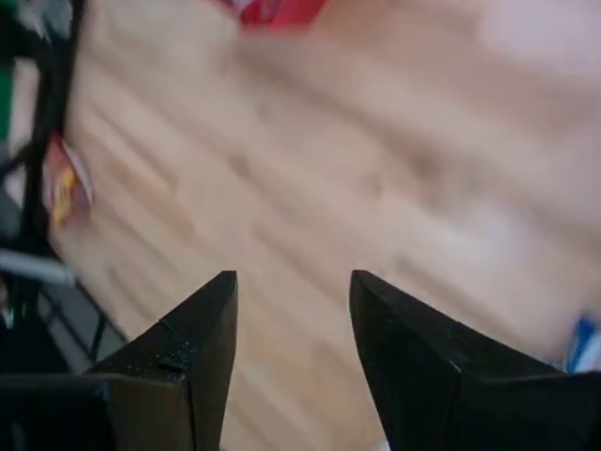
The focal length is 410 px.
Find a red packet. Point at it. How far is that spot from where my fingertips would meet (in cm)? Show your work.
Where the fingertips would meet: pixel (304, 294), depth ≈ 10.9 cm
Red packet: pixel (68, 187), depth ≈ 64.2 cm
Ahead = object depth − fingertip depth = 64.2 − 10.9 = 53.3 cm
Right of the fingertips ≈ -32.1 cm
Down from the fingertips ≈ -7.9 cm
Total distance = √(ahead² + right² + down²) = √(53.3² + (-32.1)² + (-7.9)²) = 62.7 cm
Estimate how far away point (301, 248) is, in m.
0.439
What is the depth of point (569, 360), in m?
0.295
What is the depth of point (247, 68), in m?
0.442
